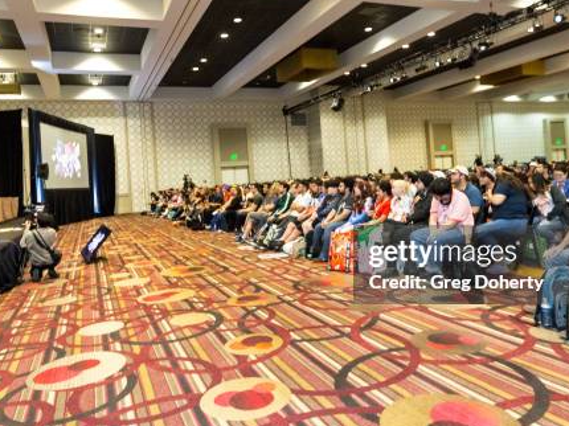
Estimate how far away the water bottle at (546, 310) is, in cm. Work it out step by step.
Opposite edges: (545, 297), (545, 327)
True span ~ 18.8 cm
Span in pixels = 327 - 297 = 30 px
Focal length ~ 470 px
Depth = focal length * true span / span in pixels = 470 * 18.8 / 30 = 294.5 cm
